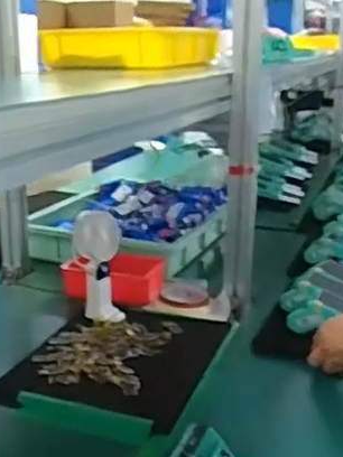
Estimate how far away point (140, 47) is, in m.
1.499
